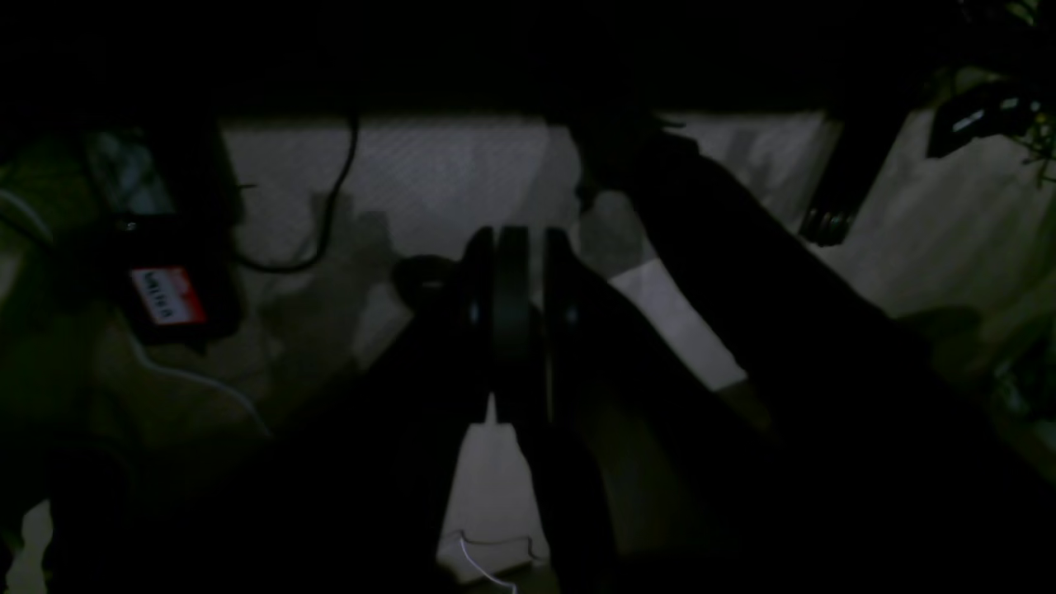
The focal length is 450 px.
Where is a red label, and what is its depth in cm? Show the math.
Pixel: (167, 298)
Endpoints: (154, 267), (181, 324)
Apparent span = √((181 − 154)² + (324 − 267)²) = 63 px
Physical span ≈ 5.5 cm
Depth = focal length × physical span ÷ apparent span = 450 × 5.5 ÷ 63 = 39.3 cm
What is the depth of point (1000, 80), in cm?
56.5
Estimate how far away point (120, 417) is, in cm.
44.8
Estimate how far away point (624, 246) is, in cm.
54.0
